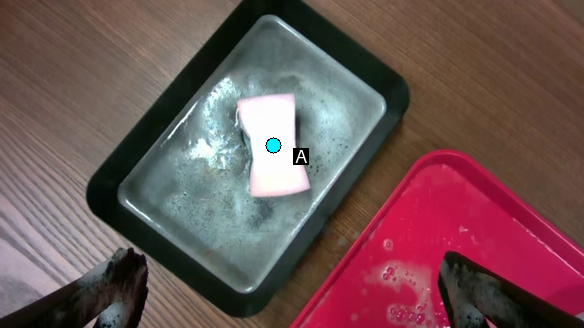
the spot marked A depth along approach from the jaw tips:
0.183 m
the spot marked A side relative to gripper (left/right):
Left
